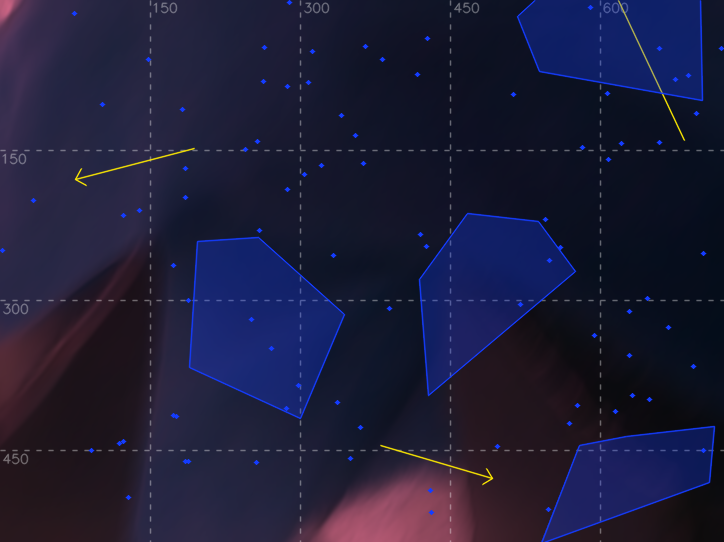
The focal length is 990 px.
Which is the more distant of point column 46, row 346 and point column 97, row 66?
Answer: point column 97, row 66
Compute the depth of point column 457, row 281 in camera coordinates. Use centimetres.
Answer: about 13.8 centimeters
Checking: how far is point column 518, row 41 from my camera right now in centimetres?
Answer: about 13.3 centimeters
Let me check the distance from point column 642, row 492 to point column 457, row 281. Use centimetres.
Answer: about 7.2 centimeters
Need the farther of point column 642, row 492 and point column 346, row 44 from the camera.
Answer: point column 346, row 44
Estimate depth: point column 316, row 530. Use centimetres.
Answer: about 18.1 centimeters
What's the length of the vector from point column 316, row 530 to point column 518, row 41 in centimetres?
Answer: about 9.6 centimeters
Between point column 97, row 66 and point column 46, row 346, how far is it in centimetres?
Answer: about 7.8 centimeters
